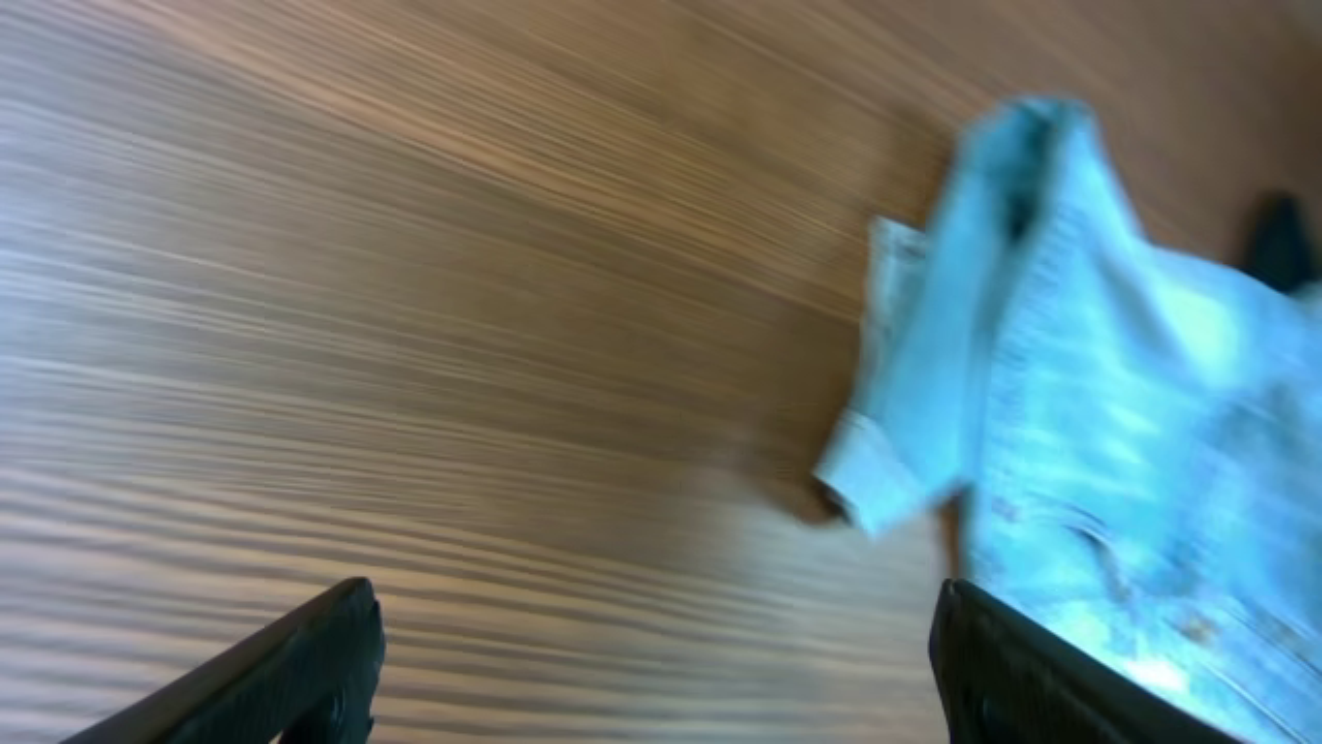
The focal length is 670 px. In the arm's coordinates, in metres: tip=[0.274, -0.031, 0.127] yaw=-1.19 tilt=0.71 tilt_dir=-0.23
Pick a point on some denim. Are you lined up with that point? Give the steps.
Denim: pixel (1085, 385)
Where the gripper would land if lowered straight down: (466, 512)
Gap right in the picture: about 0.304 m
Gap up in the picture: about 0.056 m
Picture right, in the arm's axes = (cos(yaw), sin(yaw)) = (cos(-1.19), sin(-1.19)) = (0.372, -0.928)
Picture up, in the arm's axes = (-sin(yaw), cos(yaw)) = (0.928, 0.372)
Move = gap right * picture right + gap up * picture up = 0.304 * (0.372, -0.928) + 0.056 * (0.928, 0.372) = (0.165, -0.261) m
Target = tip + move = (0.274, -0.031) + (0.165, -0.261) = (0.439, -0.292) m
Distance to move = sqrt(0.165^2 + (-0.261)^2) = 0.309 m
Lined up (within 0.02 m)? 0.309 >= 0.02, so no
